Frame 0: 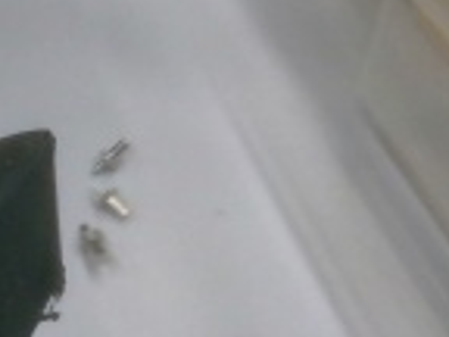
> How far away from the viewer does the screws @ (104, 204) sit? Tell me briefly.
Roughly 25.5 centimeters from the viewpoint.
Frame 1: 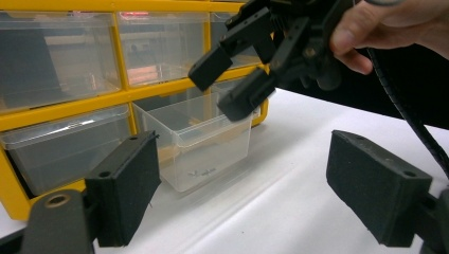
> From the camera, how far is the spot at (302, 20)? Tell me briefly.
16.6 centimeters.
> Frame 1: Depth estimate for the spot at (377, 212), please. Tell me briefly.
It's 7.4 centimeters away.
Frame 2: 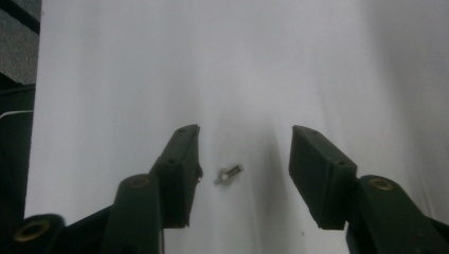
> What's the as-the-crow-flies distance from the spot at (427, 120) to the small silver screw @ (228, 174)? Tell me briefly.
Just about 11.2 centimeters.
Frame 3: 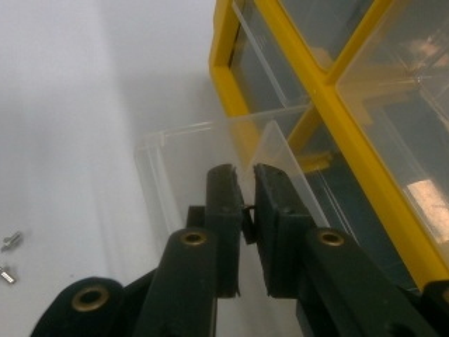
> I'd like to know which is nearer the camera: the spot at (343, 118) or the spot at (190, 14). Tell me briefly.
The spot at (343, 118) is closer to the camera.
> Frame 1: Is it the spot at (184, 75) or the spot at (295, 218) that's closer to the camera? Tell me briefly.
the spot at (295, 218)
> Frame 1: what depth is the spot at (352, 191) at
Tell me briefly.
8.5 centimeters or so.
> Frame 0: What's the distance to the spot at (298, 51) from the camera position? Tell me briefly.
That's 33.2 centimeters.
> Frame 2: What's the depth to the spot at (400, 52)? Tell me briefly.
I'd say 13.3 centimeters.
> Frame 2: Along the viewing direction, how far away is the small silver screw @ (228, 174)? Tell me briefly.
12.3 centimeters.
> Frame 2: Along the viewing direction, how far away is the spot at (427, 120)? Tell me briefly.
It's 12.5 centimeters away.
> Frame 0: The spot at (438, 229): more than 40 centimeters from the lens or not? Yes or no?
no
